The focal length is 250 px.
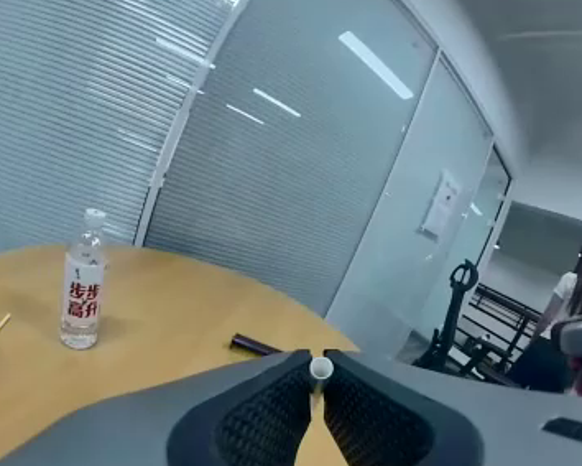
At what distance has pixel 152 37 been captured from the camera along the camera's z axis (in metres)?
0.70

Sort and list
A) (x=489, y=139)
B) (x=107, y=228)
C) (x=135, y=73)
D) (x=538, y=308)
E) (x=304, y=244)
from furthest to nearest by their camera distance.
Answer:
1. (x=538, y=308)
2. (x=489, y=139)
3. (x=304, y=244)
4. (x=107, y=228)
5. (x=135, y=73)

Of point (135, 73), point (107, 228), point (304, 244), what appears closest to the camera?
point (135, 73)

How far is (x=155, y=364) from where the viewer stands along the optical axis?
381mm

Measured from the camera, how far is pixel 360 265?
147.8 cm

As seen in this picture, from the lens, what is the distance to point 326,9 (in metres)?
0.91

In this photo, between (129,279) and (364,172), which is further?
(364,172)

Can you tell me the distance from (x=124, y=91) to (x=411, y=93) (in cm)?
144.7

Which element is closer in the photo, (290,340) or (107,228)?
(290,340)

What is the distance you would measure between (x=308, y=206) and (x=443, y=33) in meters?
1.53

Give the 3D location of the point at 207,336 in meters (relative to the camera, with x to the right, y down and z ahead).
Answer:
(-0.185, 0.228, 0.518)

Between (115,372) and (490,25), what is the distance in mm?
2960

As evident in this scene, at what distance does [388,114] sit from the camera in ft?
4.01

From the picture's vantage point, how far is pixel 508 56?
1515mm

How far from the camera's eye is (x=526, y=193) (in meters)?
2.08

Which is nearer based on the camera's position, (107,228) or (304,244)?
(107,228)

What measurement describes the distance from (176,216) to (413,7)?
5.638 ft

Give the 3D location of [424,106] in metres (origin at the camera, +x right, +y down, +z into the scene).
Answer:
(0.828, -0.798, 1.313)

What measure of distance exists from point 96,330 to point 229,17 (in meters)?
1.09

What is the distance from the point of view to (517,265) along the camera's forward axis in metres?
3.90

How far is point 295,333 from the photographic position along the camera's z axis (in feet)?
2.23

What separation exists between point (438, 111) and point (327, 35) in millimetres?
916

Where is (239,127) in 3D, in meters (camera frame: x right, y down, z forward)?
(-0.214, -0.425, 0.952)
